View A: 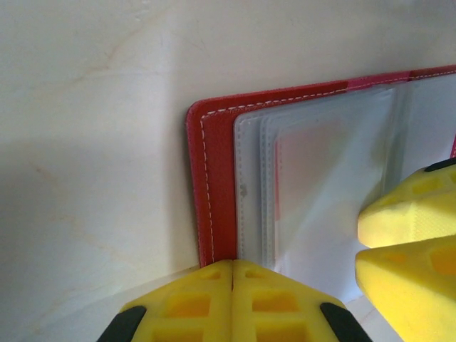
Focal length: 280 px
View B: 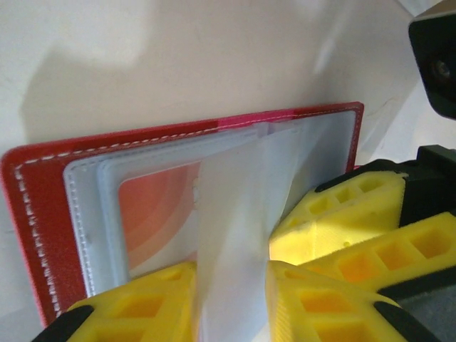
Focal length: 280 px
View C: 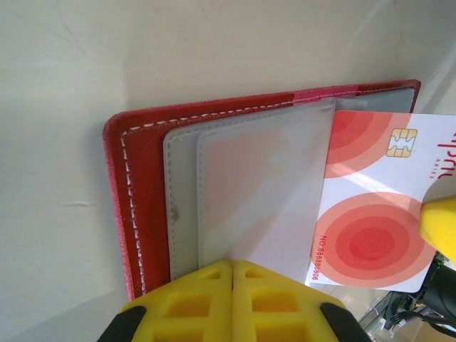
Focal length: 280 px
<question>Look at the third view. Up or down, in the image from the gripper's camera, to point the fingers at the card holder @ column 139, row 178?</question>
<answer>Should be up.</answer>
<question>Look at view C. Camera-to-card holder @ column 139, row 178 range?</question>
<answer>It's roughly 6.2 centimetres from the lens.</answer>
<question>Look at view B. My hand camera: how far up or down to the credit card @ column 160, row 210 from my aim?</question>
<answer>The credit card @ column 160, row 210 is 2.5 centimetres up.</answer>
